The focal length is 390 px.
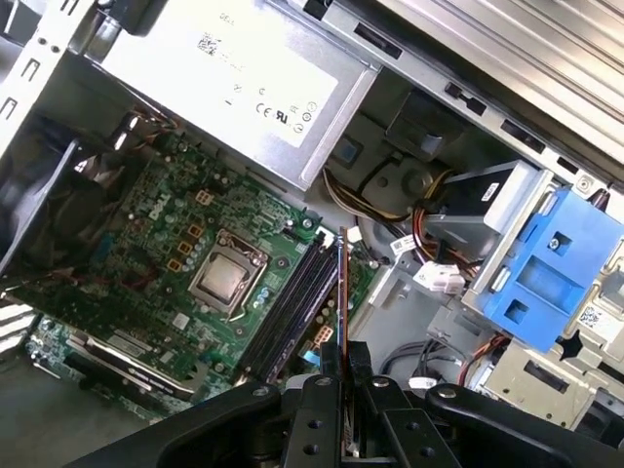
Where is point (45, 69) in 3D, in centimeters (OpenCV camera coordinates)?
(-13.2, -8.3, 18.8)

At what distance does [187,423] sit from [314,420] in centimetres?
3.0

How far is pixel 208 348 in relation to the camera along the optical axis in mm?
358

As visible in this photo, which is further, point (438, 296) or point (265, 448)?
point (438, 296)

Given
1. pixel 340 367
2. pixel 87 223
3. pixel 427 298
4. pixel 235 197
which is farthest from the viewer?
pixel 427 298

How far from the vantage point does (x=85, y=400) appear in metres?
0.346

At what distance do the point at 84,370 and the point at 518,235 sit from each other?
0.369 m

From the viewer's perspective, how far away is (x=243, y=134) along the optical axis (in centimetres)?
20.8

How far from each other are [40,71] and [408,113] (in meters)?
0.189

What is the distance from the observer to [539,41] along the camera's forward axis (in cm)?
19.4

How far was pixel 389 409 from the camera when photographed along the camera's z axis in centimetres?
10.1

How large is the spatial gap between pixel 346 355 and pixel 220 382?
24.7 cm

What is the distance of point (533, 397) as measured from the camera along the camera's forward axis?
21.8 cm

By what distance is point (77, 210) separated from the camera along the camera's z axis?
0.249m

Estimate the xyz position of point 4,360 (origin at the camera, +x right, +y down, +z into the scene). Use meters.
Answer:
(-0.271, 0.107, 0.336)

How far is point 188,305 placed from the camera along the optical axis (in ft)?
1.168

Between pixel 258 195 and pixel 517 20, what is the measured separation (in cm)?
23.1

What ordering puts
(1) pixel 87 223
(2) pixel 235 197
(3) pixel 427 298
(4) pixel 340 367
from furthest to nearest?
(3) pixel 427 298 > (2) pixel 235 197 > (1) pixel 87 223 > (4) pixel 340 367

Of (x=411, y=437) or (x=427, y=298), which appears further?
(x=427, y=298)

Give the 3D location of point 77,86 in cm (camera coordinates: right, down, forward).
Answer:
(-13.4, -8.7, 21.8)

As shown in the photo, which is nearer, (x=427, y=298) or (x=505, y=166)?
(x=505, y=166)

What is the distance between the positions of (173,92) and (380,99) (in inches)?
5.67

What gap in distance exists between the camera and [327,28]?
0.200 m
